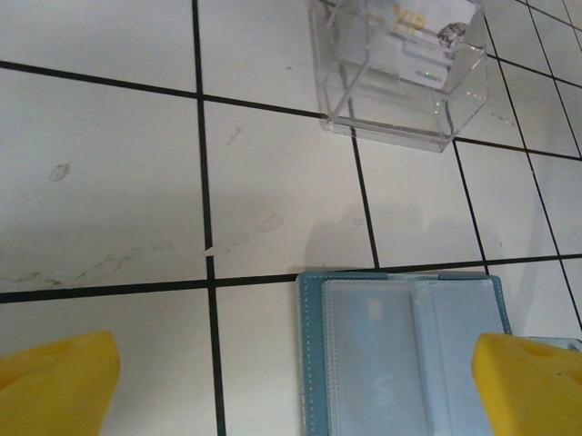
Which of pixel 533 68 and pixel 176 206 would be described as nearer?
pixel 176 206

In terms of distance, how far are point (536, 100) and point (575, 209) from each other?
0.117 meters

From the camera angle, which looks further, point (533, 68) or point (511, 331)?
point (533, 68)

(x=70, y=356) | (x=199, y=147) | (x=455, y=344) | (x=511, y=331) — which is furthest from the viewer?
(x=511, y=331)

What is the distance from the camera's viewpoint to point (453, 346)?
21.0cm

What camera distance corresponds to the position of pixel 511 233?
28.2 centimetres

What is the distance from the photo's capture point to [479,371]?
9.2 cm

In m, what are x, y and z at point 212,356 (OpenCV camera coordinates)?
(-0.034, 0.061, 0.159)

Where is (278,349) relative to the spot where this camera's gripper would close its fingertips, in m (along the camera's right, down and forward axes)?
(-0.007, 0.028, 0.079)

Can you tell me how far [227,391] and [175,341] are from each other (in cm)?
3.2

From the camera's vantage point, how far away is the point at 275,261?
186 mm

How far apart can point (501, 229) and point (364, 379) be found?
177mm

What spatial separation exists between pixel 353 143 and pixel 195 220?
11.6 cm

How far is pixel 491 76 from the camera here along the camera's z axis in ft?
1.107

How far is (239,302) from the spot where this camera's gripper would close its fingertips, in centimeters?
8.2

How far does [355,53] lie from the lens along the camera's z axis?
0.727 feet

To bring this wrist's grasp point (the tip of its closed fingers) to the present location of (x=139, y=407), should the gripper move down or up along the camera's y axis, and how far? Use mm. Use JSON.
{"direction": "down", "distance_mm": 40}

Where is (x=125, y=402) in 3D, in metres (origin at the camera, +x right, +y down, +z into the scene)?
(-0.064, 0.072, 0.140)

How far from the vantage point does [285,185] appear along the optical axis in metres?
0.201

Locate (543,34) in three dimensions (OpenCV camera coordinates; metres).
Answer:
(0.298, -0.218, 0.419)

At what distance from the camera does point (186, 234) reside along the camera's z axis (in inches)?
6.65

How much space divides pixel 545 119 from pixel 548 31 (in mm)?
150

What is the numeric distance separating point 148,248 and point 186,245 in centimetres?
1.7

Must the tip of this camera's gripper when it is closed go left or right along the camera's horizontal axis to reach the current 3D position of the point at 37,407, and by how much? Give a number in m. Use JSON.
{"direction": "left", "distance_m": 0.048}

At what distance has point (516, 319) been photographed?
0.256m

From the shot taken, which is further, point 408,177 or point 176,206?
point 408,177

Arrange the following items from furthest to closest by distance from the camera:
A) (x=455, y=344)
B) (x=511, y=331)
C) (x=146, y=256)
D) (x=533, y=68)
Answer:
(x=533, y=68) > (x=511, y=331) > (x=455, y=344) > (x=146, y=256)
